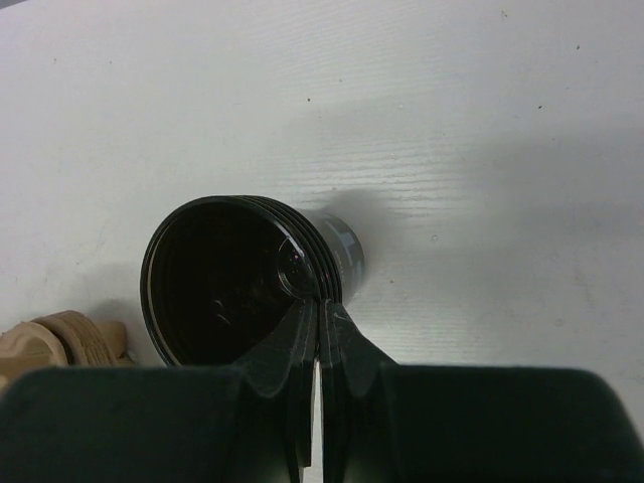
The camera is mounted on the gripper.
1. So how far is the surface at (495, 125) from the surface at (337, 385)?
0.204 m
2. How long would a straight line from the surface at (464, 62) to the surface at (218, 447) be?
0.248 m
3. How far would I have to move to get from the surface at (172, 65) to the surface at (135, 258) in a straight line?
0.155 m
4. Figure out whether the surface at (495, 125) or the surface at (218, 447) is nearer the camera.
the surface at (218, 447)
